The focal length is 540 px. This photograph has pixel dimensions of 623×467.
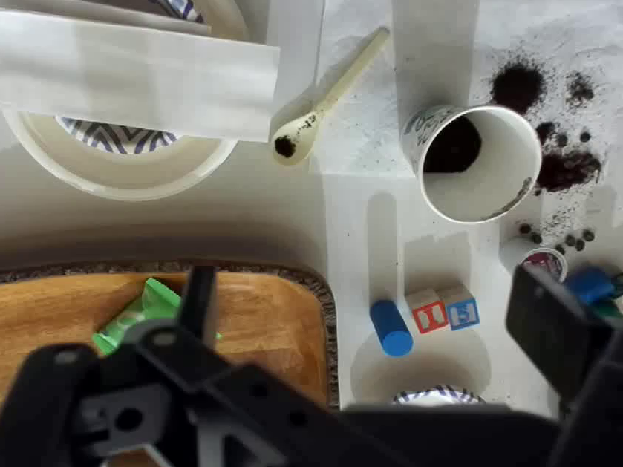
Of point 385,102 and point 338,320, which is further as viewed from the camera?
point 338,320

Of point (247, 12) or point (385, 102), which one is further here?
point (385, 102)

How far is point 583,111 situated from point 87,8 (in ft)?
1.433

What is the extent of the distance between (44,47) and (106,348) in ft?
0.938

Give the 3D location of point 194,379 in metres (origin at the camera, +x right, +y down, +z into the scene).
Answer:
(-0.021, 0.027, 0.098)

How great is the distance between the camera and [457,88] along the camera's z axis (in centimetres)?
50.0

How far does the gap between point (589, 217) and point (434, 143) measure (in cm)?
18.0

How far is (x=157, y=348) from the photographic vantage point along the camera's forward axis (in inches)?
4.34

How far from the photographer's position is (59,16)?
1.303 feet

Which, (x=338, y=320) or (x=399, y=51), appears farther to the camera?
(x=338, y=320)

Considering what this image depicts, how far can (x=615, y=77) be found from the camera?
512 millimetres

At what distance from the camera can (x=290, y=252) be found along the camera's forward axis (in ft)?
1.775

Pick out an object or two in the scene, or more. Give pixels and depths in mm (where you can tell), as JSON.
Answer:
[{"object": "blue cylinder", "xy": [391, 327], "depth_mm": 523}, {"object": "plate", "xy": [130, 185], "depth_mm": 486}, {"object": "green packet", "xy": [139, 312]}, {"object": "serviette", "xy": [566, 18], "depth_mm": 489}, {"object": "wooden tray", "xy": [39, 341]}, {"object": "pale spoon", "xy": [344, 85], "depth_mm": 483}]

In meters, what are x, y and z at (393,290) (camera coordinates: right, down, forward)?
(0.082, 0.058, 0.568)

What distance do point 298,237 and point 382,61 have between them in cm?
17.9

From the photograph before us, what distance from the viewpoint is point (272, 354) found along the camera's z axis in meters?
0.563

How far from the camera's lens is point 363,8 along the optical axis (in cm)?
46.7

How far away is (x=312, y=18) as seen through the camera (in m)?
0.466
